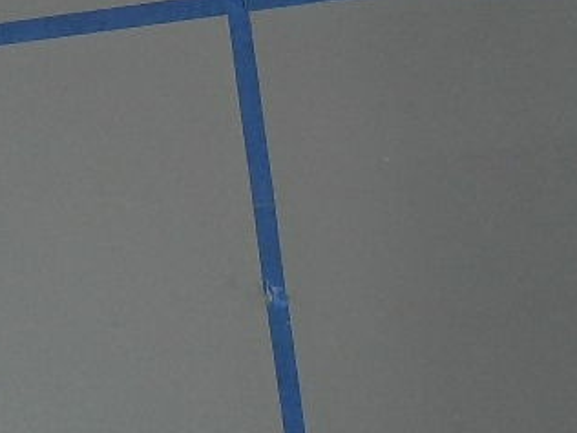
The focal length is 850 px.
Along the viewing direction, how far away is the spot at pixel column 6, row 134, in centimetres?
37.8 centimetres
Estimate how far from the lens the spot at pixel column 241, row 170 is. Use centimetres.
38.9 centimetres
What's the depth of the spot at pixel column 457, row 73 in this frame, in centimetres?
39.4 centimetres
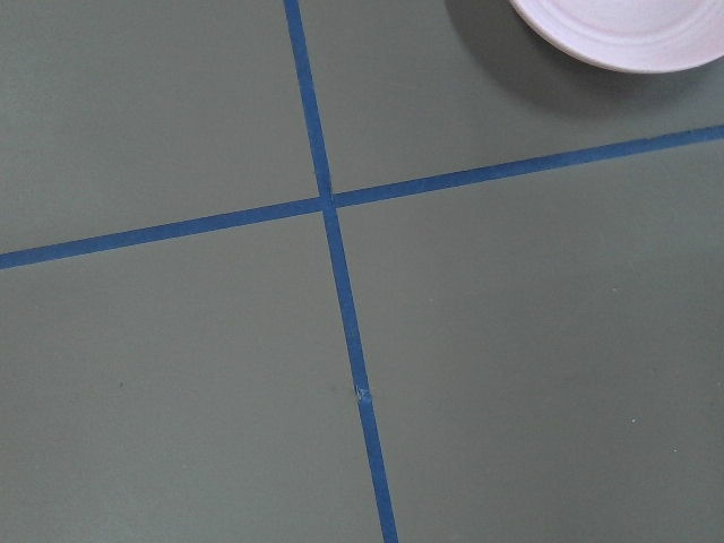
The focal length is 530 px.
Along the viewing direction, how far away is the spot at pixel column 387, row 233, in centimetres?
36.7 centimetres
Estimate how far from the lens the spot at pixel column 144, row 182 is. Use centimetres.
35.9 centimetres
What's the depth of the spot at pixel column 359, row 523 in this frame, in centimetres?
36.5 centimetres
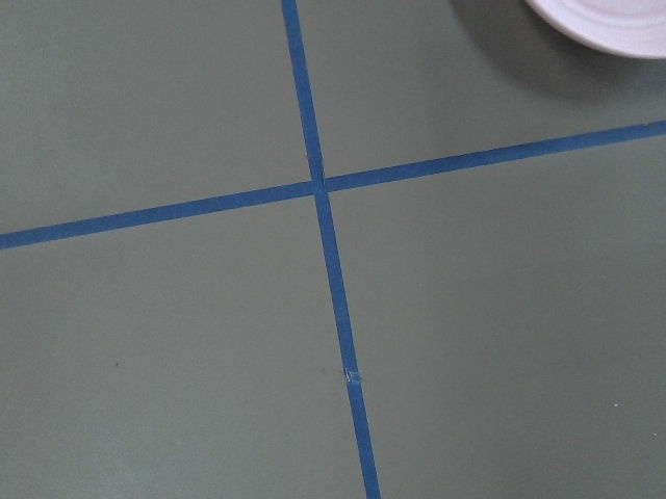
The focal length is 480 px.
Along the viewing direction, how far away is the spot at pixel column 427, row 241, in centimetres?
35.7 centimetres
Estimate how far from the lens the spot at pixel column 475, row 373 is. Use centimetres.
36.1 centimetres
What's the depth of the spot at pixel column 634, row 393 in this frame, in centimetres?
36.4 centimetres
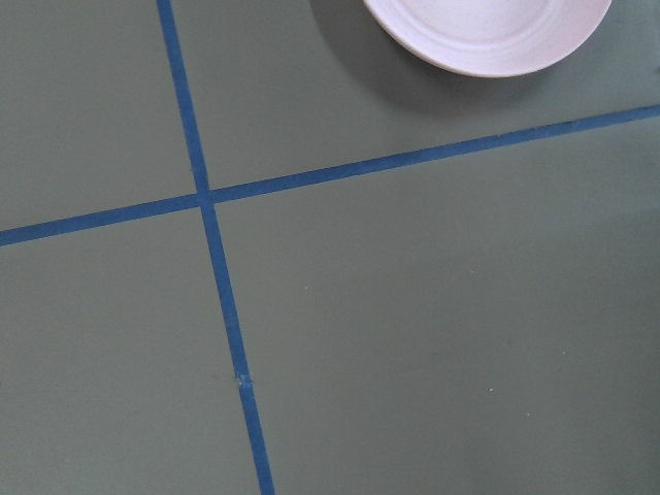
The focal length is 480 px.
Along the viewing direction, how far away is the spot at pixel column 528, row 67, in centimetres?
35.3 centimetres
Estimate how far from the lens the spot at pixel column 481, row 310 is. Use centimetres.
38.1 centimetres
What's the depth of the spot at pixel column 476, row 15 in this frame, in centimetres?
37.5 centimetres
